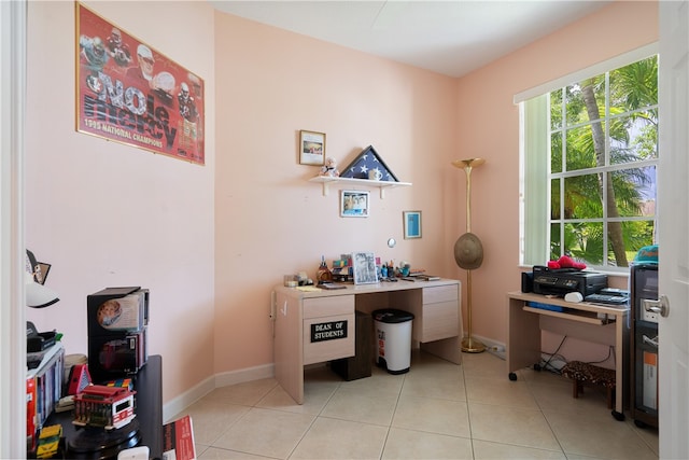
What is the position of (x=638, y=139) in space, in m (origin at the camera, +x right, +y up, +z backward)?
(2.17, 0.67, -2.44)

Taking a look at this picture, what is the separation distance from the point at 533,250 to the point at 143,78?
332 cm

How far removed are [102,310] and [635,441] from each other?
2.72 metres

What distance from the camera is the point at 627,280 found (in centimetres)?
242

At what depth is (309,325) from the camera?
2.29 metres

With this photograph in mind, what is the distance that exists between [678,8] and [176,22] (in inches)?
99.2

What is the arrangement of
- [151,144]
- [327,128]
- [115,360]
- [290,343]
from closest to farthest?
[115,360] < [151,144] < [290,343] < [327,128]

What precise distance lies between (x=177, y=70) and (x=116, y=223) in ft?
3.59

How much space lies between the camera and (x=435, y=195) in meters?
3.56

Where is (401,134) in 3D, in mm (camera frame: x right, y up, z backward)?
(575, 975, -3359)

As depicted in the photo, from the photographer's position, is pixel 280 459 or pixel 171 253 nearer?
pixel 280 459

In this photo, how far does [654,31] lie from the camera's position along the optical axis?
86.9 inches

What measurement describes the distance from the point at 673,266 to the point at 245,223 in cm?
241

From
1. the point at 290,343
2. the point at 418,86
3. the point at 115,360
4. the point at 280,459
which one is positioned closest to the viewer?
the point at 115,360

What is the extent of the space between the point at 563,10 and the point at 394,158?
1.71 m

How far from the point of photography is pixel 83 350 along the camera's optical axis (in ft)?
5.34

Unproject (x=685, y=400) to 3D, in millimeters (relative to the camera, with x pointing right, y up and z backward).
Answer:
(1030, -514, -998)

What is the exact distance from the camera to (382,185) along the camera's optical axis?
320cm

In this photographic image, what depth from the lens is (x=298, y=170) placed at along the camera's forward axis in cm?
282

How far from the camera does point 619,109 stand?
2.55 m

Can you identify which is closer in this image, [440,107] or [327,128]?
[327,128]

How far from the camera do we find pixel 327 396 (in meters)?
2.37
